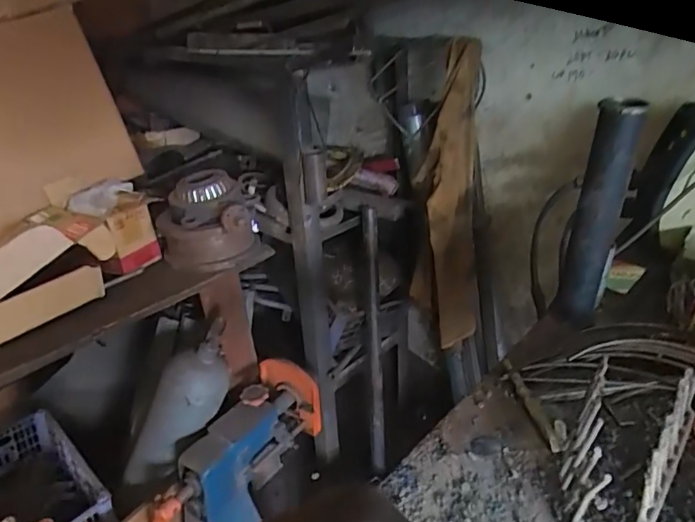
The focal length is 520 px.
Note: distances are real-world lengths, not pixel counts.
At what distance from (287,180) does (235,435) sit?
61.3 centimetres

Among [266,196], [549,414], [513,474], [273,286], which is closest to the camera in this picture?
[513,474]

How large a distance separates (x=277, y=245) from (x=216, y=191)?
249mm

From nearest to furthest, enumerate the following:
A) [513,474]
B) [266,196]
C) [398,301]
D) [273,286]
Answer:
[513,474], [266,196], [398,301], [273,286]

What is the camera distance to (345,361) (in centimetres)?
147.7

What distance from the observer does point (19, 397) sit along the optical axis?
1.603m

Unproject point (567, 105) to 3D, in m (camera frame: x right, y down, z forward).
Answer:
(0.476, -0.336, 1.134)

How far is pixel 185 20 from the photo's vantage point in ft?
4.203

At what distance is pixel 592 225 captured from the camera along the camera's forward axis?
633 mm

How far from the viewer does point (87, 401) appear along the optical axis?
5.387 feet

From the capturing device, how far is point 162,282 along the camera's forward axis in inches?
44.64

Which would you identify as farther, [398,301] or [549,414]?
[398,301]

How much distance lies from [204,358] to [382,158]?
2.362 ft

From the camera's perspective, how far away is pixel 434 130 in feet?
3.653

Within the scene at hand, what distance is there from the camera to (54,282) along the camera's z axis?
962 millimetres

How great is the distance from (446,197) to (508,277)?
0.929 feet

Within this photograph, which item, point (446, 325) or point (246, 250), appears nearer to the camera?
point (246, 250)

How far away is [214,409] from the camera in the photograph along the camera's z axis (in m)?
1.191

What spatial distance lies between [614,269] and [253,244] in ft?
2.383

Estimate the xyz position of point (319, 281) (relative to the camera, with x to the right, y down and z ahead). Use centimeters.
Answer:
(-7.1, 5.3, 134.1)

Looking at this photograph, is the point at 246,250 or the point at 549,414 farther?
the point at 246,250

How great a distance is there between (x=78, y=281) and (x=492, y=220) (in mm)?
903

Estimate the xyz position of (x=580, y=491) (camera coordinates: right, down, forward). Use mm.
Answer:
(204, 202, 459)
